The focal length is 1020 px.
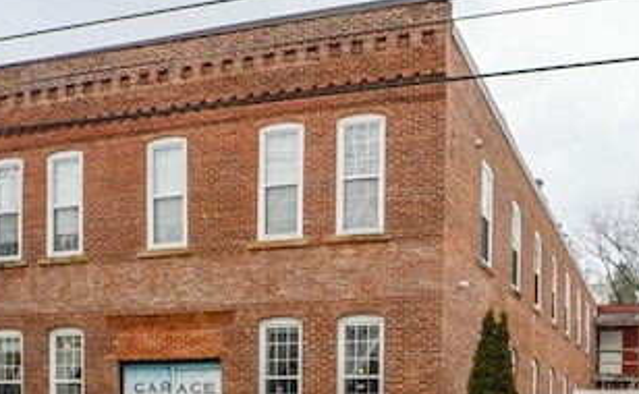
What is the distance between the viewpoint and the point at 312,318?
18556 mm

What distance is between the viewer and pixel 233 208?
19548 millimetres

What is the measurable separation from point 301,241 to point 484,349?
4.07 meters

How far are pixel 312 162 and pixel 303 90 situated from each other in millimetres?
1366

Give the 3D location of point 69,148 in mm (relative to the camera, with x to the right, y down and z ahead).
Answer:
(-5274, -1030, 21310)

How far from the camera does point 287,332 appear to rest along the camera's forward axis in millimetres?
18816

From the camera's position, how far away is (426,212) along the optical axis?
18.0 meters

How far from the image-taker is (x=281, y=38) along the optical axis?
19262mm

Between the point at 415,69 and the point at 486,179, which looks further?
the point at 486,179

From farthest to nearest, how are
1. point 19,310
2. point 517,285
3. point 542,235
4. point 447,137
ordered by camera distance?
point 542,235
point 517,285
point 19,310
point 447,137

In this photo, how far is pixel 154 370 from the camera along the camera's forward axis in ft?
65.6

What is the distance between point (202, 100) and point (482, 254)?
21.6 ft

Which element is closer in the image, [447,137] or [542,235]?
[447,137]

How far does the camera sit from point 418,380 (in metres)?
17.7

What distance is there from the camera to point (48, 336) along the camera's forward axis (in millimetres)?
21036

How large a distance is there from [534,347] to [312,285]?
34.8 ft

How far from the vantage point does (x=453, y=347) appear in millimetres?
18359

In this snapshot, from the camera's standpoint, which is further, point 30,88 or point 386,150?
point 30,88

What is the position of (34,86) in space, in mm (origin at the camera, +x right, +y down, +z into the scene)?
(-6124, -2383, 21709)

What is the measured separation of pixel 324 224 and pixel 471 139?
12.1 feet

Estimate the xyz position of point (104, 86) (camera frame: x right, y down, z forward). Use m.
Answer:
(-4.44, -2.29, 20.99)

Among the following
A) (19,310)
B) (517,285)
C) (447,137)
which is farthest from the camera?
(517,285)

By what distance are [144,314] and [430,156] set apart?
257 inches
